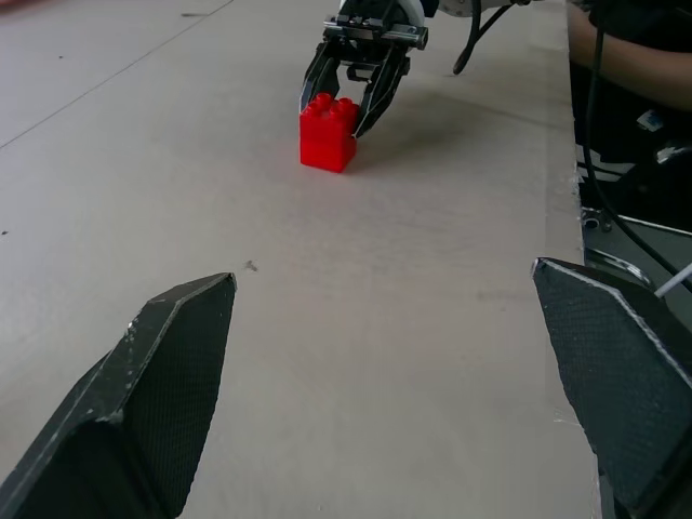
**Question:** how far pixel 470,239 from pixel 254,220
In centimetres, please. Reply in plain English.
**Answer:** Just about 12.8 centimetres.

**Question:** need distance pixel 338,490 to pixel 545,78
In centimetres, please. Reply in plain English.
**Answer:** It's about 40.7 centimetres.

**Question:** Could you estimate how far pixel 338,490 is from the camera? In centimetres, please. Reply in plain English.
**Answer:** Estimated at 15.7 centimetres.

**Question:** I want to know how far pixel 427,343 is from the camera. In centimetres, please. Reply in plain English.
**Answer:** 20.2 centimetres or so.

**Question:** Which has more distance from the camera: pixel 354,492 or pixel 470,239? Reply in plain English.
**Answer:** Pixel 470,239 is further.

**Question:** Depth estimate for pixel 254,220, please. In centimetres, please. Reply in plain English.
**Answer:** I'd estimate 25.2 centimetres.

**Question:** Find the depth of pixel 545,78. In centimetres, please. Reply in plain English.
**Answer:** Close to 40.5 centimetres.

